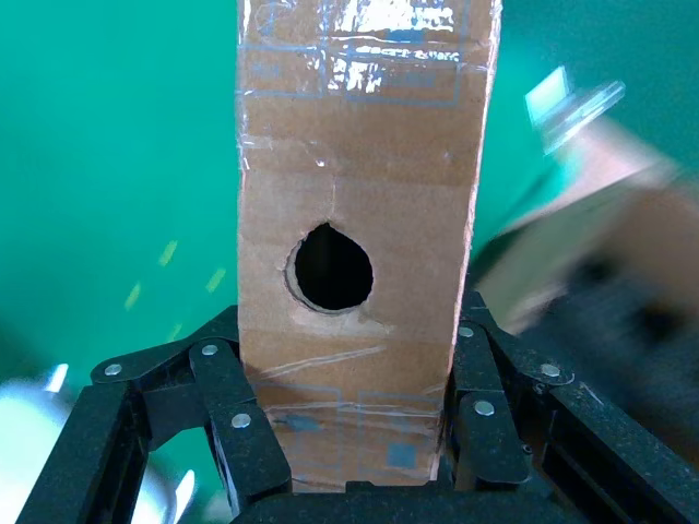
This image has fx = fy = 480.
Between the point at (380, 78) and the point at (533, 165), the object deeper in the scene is the point at (533, 165).
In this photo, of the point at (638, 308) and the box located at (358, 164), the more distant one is the point at (638, 308).
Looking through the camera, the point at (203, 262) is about 50.7 cm away.
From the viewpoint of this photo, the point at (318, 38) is 8.8 cm away.
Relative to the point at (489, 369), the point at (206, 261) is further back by 40.1 cm.
